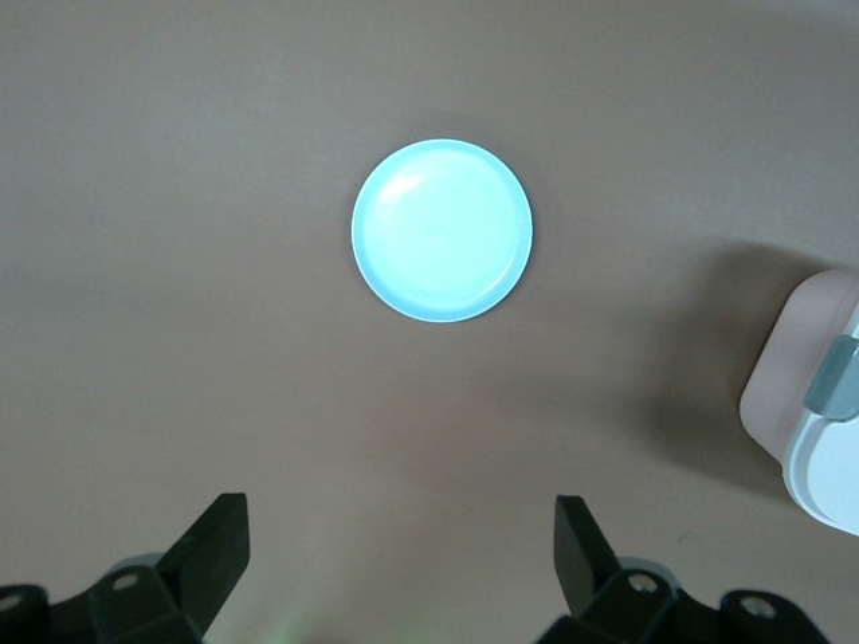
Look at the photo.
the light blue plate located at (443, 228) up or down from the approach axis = up
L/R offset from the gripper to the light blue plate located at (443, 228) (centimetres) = right: 2
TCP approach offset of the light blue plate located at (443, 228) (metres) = 0.39
